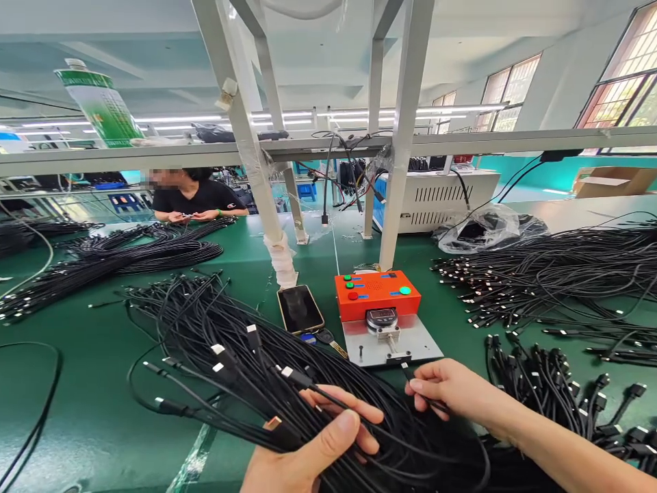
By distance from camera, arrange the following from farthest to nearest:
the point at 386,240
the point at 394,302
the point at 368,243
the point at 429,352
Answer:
the point at 368,243
the point at 386,240
the point at 394,302
the point at 429,352

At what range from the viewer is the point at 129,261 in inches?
32.28

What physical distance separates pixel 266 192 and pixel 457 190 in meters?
0.681

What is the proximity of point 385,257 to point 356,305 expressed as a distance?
23.3 cm

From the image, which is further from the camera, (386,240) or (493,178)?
(493,178)

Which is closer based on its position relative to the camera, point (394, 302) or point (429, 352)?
point (429, 352)

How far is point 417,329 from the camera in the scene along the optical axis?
0.394m

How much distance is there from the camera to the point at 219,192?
55.94 inches

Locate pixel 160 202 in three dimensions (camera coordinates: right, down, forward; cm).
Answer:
(-105.0, -36.4, 142.4)

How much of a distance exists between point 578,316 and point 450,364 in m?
0.417

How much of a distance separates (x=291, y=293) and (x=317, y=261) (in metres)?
0.316

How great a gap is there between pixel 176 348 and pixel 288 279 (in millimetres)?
284

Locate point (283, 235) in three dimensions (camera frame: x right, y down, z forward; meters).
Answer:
(-0.107, -0.034, 0.526)

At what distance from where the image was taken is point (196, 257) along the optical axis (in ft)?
2.687

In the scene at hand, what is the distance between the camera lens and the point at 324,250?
936 mm

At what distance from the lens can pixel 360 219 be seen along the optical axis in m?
1.145

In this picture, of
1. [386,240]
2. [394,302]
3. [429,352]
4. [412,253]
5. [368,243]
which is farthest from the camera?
[368,243]

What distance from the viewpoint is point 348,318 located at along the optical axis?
0.418 metres

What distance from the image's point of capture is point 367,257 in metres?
0.941

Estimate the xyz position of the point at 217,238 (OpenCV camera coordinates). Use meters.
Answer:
(-0.520, -0.050, 1.055)

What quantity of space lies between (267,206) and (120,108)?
19.63 inches

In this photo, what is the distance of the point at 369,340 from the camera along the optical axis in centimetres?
39.0

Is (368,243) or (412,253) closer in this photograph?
(412,253)
